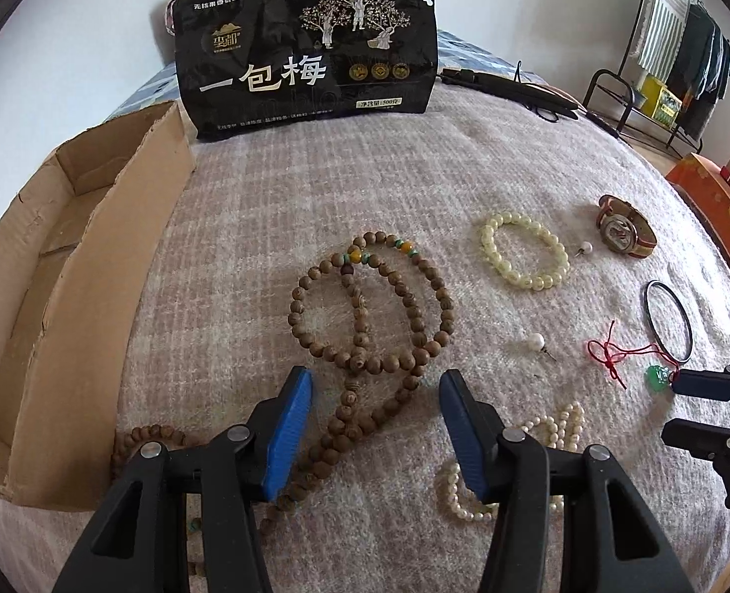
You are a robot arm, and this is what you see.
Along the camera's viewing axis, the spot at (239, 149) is 22.0 cm out.
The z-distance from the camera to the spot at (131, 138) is 17.1 cm.
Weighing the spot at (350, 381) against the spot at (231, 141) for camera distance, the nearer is the spot at (350, 381).
